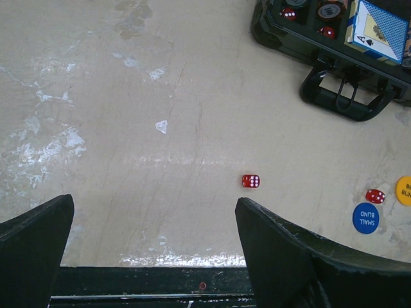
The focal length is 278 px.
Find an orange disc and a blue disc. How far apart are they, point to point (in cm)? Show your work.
Orange disc: pixel (407, 190), depth ≈ 45.5 cm
Blue disc: pixel (365, 218), depth ≈ 43.1 cm
Offset across the image ≈ 9.6 cm
Depth offset = 45.5 - 43.1 = 2.4 cm
Total distance = sqrt(offset across the image^2 + depth offset^2) = sqrt(9.6^2 + 2.4^2) = 9.9 cm
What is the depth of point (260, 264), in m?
0.110
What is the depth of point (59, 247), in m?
0.128
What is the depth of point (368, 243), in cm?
43.3
